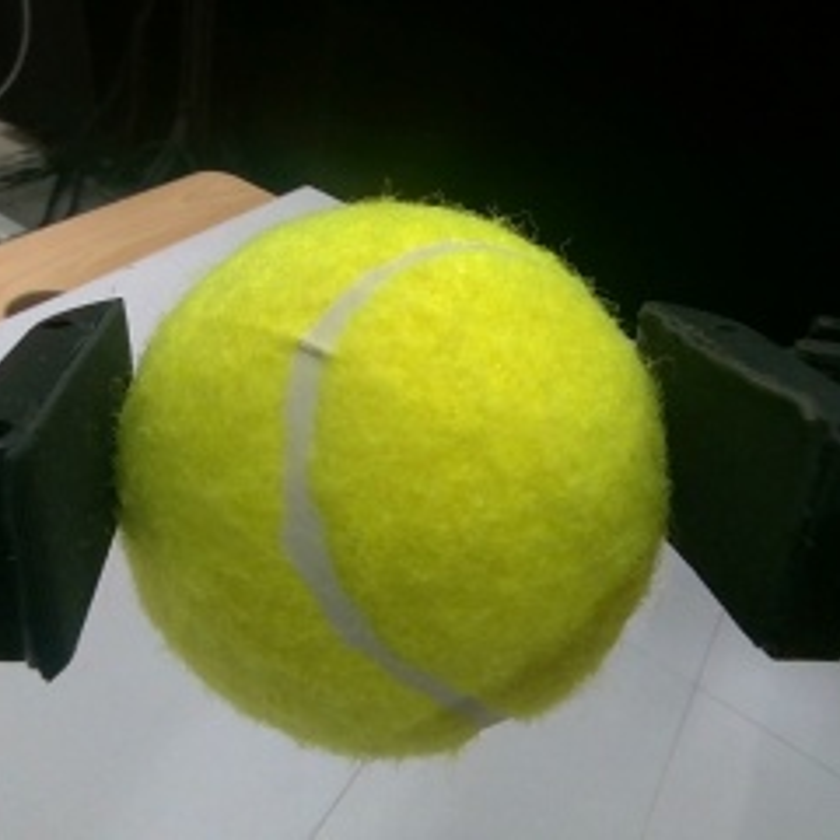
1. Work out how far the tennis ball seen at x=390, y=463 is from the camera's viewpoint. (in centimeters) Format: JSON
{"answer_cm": 7.6}
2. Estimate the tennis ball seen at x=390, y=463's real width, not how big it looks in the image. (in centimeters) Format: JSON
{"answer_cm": 6.4}
